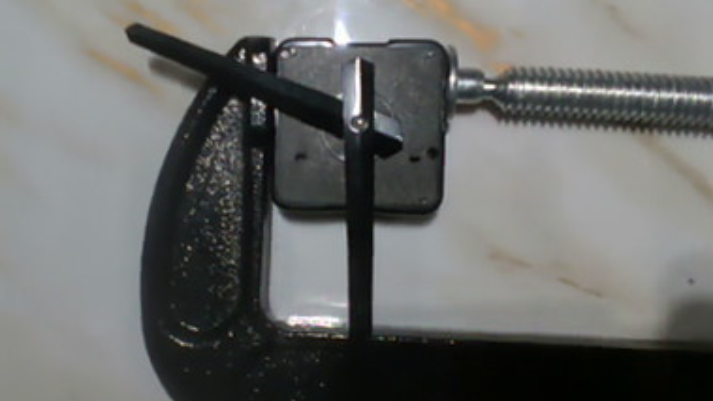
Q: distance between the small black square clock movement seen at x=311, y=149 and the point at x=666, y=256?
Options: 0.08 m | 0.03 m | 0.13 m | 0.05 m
0.13 m
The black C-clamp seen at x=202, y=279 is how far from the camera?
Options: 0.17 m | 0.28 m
0.28 m
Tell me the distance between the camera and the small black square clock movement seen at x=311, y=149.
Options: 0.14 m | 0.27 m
0.27 m
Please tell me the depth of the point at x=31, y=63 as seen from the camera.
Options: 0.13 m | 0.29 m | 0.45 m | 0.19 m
0.29 m
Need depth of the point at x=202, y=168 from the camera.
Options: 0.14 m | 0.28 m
0.28 m
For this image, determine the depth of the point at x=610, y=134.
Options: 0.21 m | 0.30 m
0.30 m
